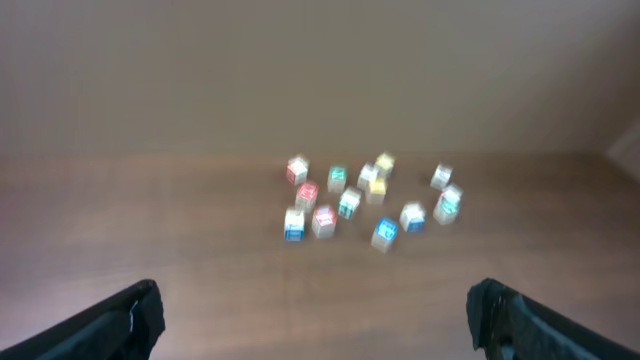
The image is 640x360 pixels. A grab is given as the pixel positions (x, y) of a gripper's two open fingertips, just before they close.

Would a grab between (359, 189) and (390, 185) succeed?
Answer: Yes

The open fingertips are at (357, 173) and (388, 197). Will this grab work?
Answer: Yes

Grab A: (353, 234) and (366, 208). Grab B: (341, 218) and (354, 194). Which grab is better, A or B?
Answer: B

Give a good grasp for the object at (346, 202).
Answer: [[335, 201], [361, 210]]

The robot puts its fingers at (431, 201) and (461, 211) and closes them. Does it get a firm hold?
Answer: Yes

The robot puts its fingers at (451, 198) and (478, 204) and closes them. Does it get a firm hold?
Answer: No

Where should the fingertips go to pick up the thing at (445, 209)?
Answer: [[432, 200], [460, 210]]

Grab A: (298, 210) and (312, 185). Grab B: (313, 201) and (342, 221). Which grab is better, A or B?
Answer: A

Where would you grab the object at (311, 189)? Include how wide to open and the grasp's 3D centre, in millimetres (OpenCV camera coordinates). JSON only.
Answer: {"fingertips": [[291, 196], [320, 200]], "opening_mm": 54, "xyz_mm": [-26, 31, 592]}

